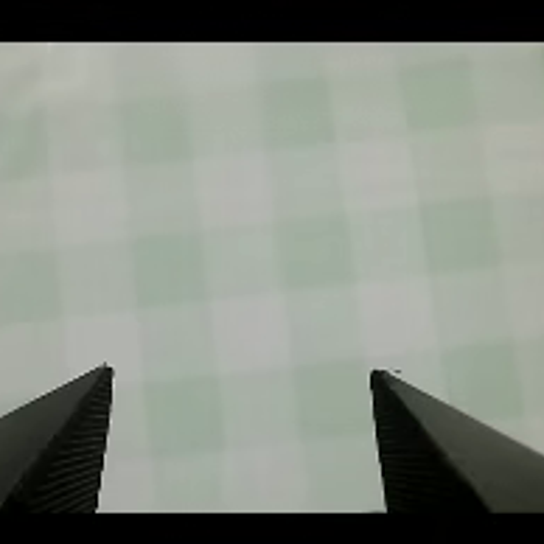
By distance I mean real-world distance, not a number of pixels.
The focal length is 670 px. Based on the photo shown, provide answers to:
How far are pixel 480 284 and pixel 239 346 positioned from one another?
128 mm

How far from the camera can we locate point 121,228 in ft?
1.160

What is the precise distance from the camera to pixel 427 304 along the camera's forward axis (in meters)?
0.350

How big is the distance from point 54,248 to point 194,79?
0.117 meters

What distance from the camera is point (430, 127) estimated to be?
36.2 cm

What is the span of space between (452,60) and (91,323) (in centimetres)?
23.8

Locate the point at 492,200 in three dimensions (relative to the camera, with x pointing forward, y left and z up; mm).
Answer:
(358, -115, 37)

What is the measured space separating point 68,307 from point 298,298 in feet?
0.393

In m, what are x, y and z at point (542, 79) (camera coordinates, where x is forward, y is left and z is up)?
(0.367, -0.144, 0.102)

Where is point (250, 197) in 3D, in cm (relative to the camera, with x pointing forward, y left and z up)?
(35.6, 1.1, 3.9)

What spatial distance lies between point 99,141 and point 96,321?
0.316ft

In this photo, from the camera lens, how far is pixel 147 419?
1.117 feet

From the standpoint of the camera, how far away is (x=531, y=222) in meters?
0.356

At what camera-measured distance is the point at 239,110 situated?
36.2 centimetres

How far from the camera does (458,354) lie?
13.64 inches

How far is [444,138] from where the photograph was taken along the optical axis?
36.2 cm

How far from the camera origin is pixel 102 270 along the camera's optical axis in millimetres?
350

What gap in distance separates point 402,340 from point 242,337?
8.2 centimetres
